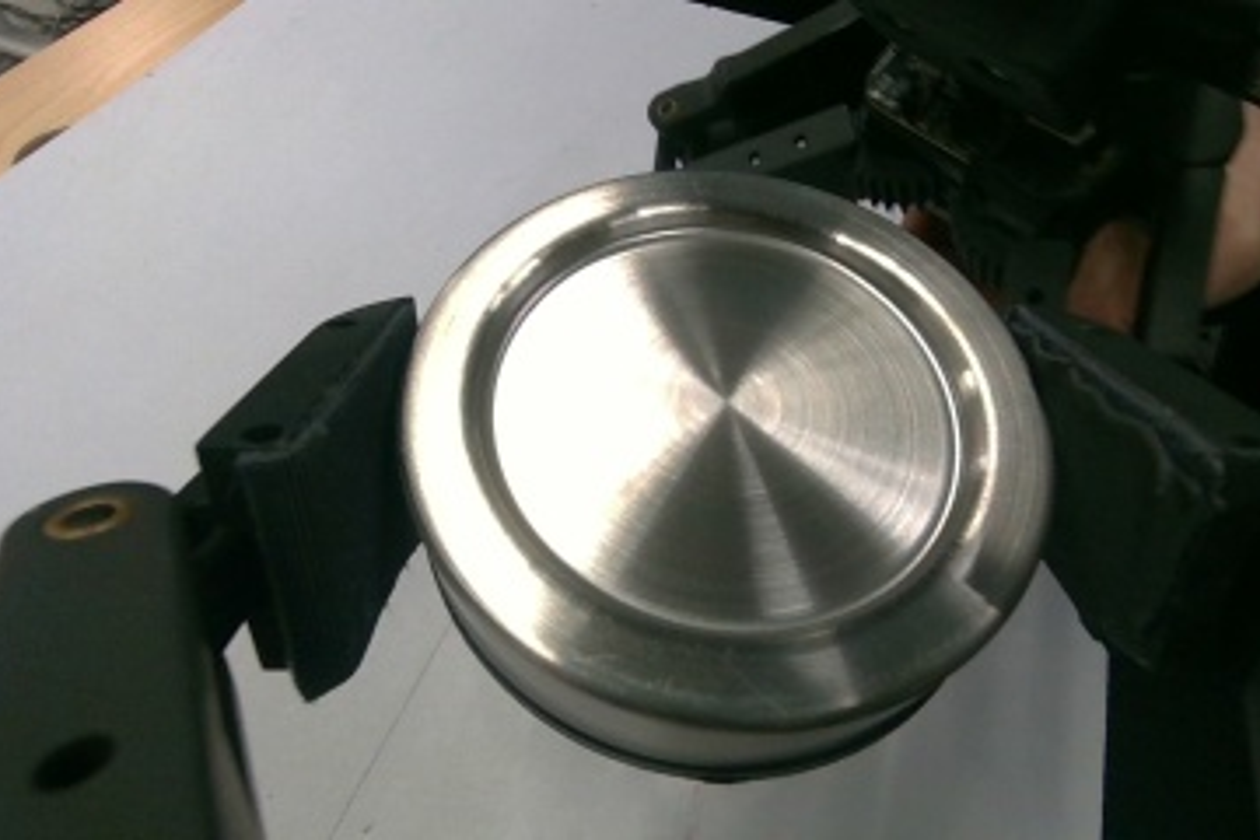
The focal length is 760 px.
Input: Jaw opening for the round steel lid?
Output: Approx. 7.1 centimetres
